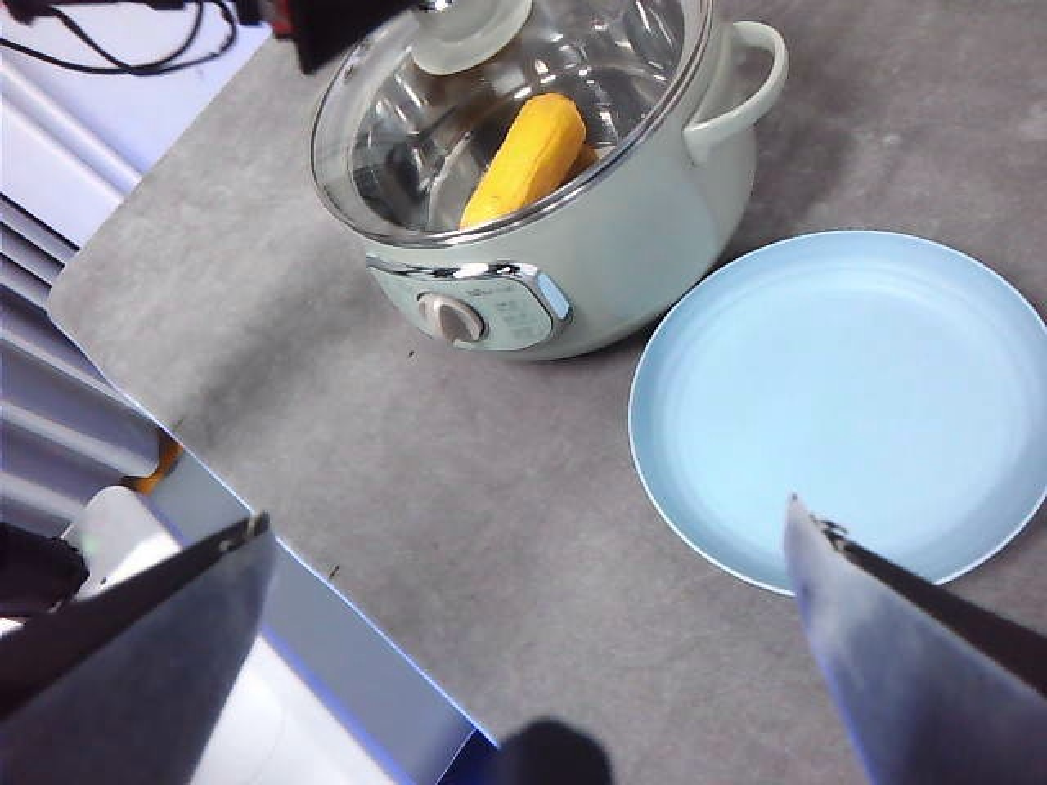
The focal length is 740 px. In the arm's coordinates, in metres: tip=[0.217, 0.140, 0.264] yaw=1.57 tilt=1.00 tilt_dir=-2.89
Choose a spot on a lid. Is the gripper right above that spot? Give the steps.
Lid: at (622, 66)
Going straight down, the gripper lands at: (732, 742)
Error right in the image ≈ -0.004 m
Error up in the image ≈ 0.384 m
Image right, in the arm's axes = (cos(yaw), sin(yaw)) = (cos(1.57), sin(1.57)) = (0.001, 1.000)
Image up, in the arm's axes = (-sin(yaw), cos(yaw)) = (-1.000, 0.001)
Move = error right * image right + error up * image up = -0.004 * (0.001, 1.000) + 0.384 * (-1.000, 0.001) = (-0.384, -0.004) m
New position = tip + move = (0.217, 0.140) + (-0.384, -0.004) = (-0.167, 0.136) m
Length of the move = sqrt((-0.384)^2 + (-0.004)^2) = 0.384 m
Lined up (within 0.02 m)? 0.384 >= 0.02, so no
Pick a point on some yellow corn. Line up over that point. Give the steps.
Yellow corn: at (524, 156)
Going straight down, the gripper lands at: (732, 742)
Error right in the image ≈ -0.066 m
Error up in the image ≈ 0.311 m
Image right, in the arm's axes = (cos(yaw), sin(yaw)) = (cos(1.57), sin(1.57)) = (0.001, 1.000)
Image up, in the arm's axes = (-sin(yaw), cos(yaw)) = (-1.000, 0.001)
Move = error right * image right + error up * image up = -0.066 * (0.001, 1.000) + 0.311 * (-1.000, 0.001) = (-0.311, -0.066) m
New position = tip + move = (0.217, 0.140) + (-0.311, -0.066) = (-0.094, 0.074) m
Length of the move = sqrt((-0.311)^2 + (-0.066)^2) = 0.318 m
Already lined up (within 0.02 m)? 0.318 >= 0.02, so no
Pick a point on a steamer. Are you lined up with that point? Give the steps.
Steamer: at (638, 246)
Going straight down, the gripper lands at: (732, 742)
Error right in the image ≈ -0.003 m
Error up in the image ≈ 0.221 m
Image right, in the arm's axes = (cos(yaw), sin(yaw)) = (cos(1.57), sin(1.57)) = (0.001, 1.000)
Image up, in the arm's axes = (-sin(yaw), cos(yaw)) = (-1.000, 0.001)
Move = error right * image right + error up * image up = -0.003 * (0.001, 1.000) + 0.221 * (-1.000, 0.001) = (-0.221, -0.003) m
New position = tip + move = (0.217, 0.140) + (-0.221, -0.003) = (-0.004, 0.137) m
Length of the move = sqrt((-0.221)^2 + (-0.003)^2) = 0.221 m
Lined up (within 0.02 m)? 0.221 >= 0.02, so no
